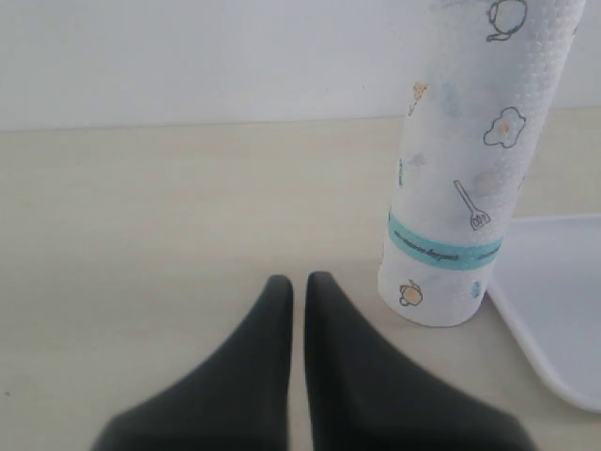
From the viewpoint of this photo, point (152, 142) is 24.1 inches away.
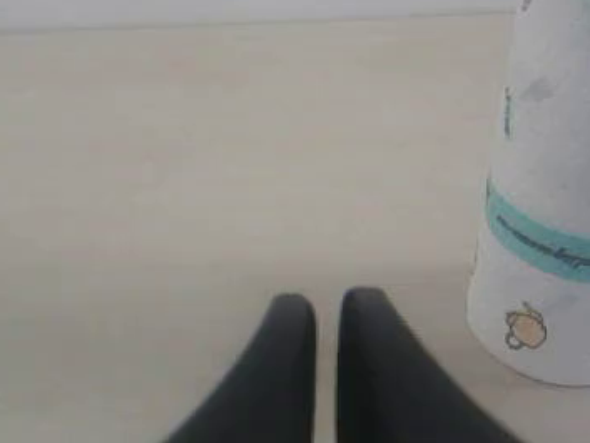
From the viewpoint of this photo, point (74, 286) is 15.9 inches away.
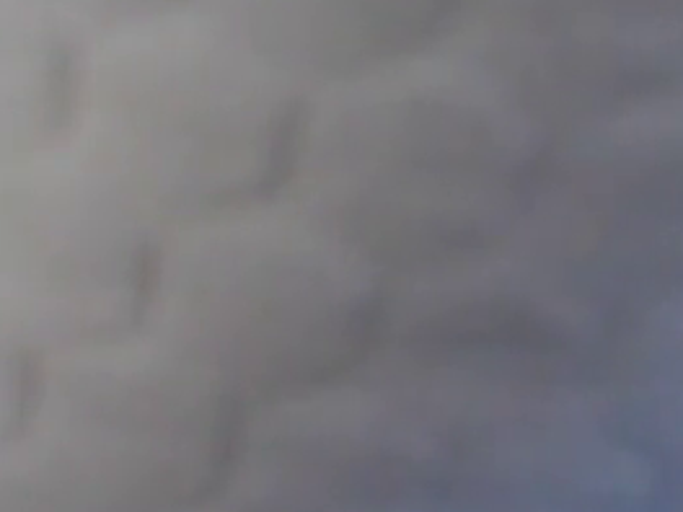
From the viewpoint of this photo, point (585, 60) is 2.0 inches away.
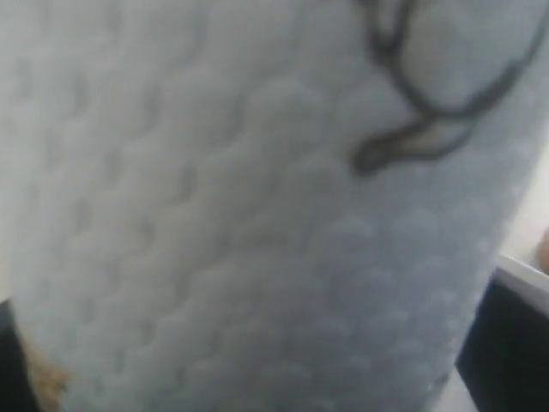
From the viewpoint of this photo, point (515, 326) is 3.1 inches away.
